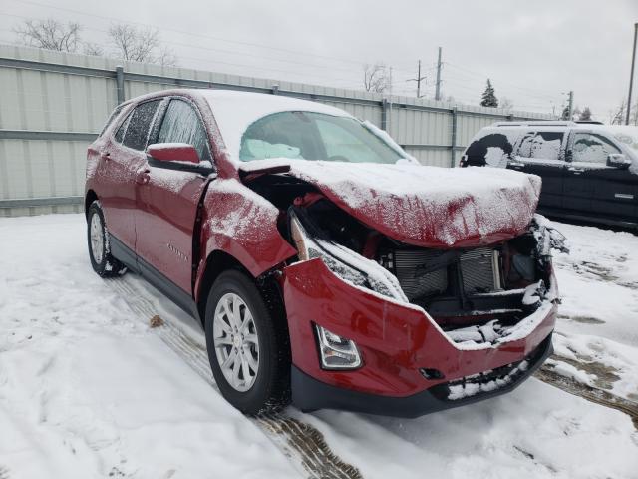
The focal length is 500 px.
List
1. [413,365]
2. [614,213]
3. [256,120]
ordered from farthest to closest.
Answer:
[614,213] → [256,120] → [413,365]

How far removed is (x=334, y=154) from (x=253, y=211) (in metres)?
1.08

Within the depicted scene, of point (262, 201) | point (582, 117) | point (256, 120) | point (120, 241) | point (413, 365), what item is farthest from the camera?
point (582, 117)

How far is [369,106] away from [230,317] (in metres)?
11.9

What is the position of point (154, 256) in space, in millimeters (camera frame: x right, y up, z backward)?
(-1143, -121, -3434)

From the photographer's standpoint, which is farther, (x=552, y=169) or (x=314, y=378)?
(x=552, y=169)

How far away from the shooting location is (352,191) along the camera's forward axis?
6.89 ft

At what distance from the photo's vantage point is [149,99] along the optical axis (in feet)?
13.2

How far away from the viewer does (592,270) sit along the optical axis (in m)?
5.67

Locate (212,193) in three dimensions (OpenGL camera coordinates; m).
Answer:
(-0.58, 0.25, -2.69)

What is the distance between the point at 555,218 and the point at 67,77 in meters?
9.01

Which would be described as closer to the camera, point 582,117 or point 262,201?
point 262,201

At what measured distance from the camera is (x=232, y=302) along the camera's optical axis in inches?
98.8

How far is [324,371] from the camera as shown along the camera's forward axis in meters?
2.06

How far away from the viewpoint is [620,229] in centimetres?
774

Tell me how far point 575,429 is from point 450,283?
3.16 ft

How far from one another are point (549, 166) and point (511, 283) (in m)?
6.47

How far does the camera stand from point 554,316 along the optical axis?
2.50 m

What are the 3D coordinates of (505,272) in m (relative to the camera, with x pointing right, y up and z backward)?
(1.02, -0.18, -2.69)

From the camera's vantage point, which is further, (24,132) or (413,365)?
(24,132)

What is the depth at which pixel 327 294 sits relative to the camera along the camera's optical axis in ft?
6.56

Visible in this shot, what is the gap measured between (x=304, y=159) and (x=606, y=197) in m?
6.43

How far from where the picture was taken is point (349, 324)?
197 centimetres
